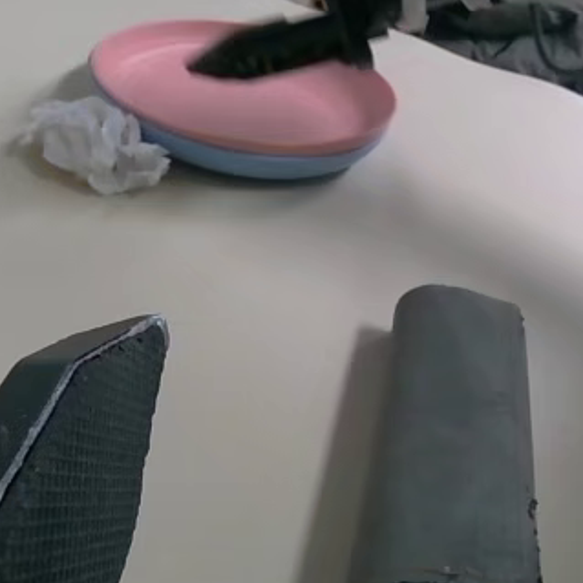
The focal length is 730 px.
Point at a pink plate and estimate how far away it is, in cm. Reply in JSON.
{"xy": [328, 108], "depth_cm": 50.2}
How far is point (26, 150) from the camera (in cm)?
38.5
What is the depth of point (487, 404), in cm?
26.3
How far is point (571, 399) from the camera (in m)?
0.33
